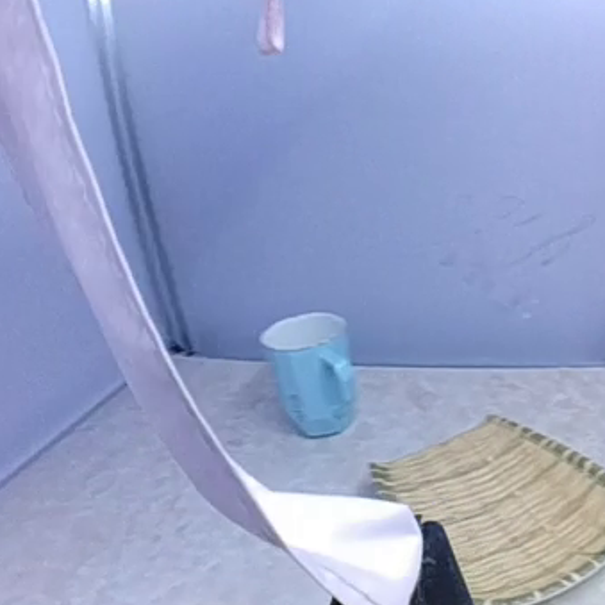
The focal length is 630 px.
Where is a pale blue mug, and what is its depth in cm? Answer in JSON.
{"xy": [288, 339], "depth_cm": 63.4}
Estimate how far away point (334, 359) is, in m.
0.574
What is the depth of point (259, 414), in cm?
68.5
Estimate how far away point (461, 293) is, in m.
0.788
